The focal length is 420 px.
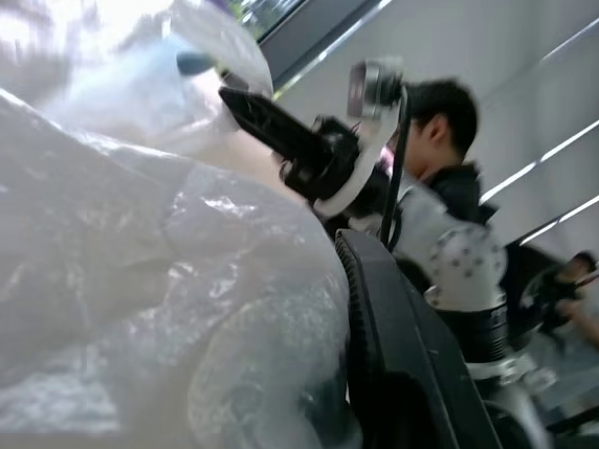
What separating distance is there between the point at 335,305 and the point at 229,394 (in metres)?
0.034

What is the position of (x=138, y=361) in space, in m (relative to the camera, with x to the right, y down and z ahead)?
(-0.037, 0.032, 0.094)

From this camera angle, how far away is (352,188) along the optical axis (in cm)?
30.1

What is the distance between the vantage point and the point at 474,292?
32.6 cm

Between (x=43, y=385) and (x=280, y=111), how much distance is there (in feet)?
0.777

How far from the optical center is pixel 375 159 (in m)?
0.296

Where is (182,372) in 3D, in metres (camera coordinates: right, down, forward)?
(-0.026, 0.033, 0.093)

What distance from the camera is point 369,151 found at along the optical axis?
295 mm

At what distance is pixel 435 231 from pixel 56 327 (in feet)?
0.937

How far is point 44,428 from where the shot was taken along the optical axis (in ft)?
0.275

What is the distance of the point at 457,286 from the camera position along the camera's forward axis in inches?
12.87

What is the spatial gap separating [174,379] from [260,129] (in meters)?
0.228

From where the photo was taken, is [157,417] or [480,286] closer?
[157,417]

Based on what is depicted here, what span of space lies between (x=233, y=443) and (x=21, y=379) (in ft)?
0.176

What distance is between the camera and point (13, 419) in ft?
0.284

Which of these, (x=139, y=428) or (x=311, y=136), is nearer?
(x=139, y=428)

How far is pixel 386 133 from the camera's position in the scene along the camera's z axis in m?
0.289

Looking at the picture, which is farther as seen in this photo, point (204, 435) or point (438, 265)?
point (438, 265)

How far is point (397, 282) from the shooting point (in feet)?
0.255

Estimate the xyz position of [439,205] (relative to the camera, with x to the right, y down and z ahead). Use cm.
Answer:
(11.6, -1.6, 34.7)

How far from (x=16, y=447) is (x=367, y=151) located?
0.847 feet
